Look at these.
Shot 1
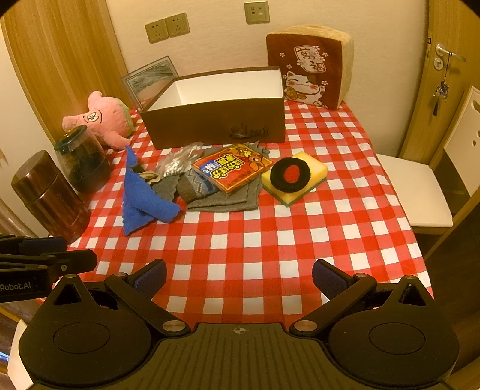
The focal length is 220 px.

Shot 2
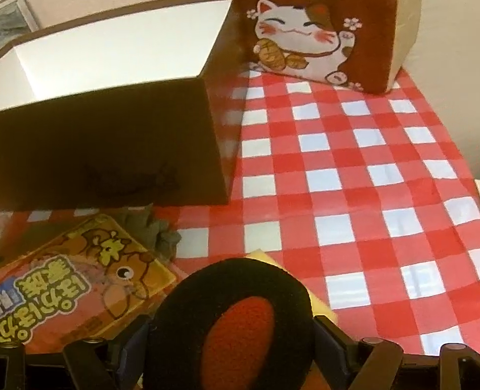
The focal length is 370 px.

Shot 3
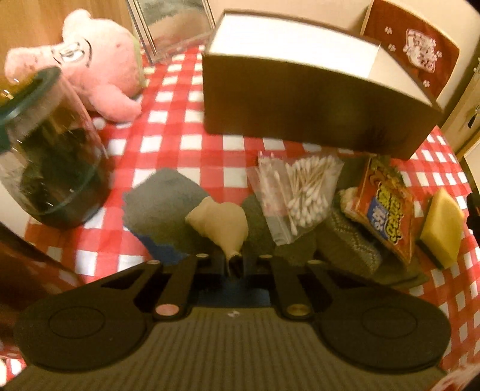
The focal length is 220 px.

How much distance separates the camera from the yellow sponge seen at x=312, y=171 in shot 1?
38.9 cm, roughly.
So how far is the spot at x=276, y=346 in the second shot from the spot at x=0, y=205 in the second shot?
That's roughly 34.9 cm.
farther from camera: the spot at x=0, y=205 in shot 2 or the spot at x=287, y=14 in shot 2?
The spot at x=287, y=14 in shot 2 is farther.
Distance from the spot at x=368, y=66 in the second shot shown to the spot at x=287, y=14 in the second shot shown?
10.9 cm
